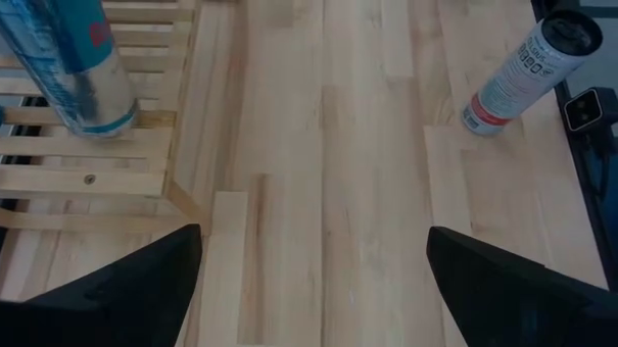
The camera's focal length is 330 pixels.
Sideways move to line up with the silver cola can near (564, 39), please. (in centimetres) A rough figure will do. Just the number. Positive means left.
-25
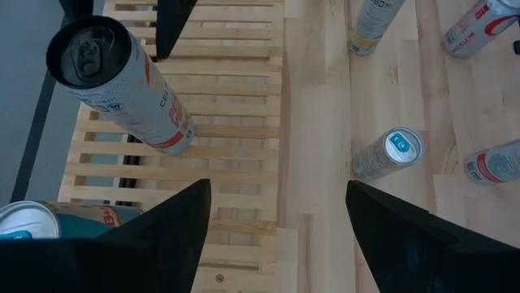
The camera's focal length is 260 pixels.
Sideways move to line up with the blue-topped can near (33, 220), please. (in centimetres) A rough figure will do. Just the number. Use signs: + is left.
15
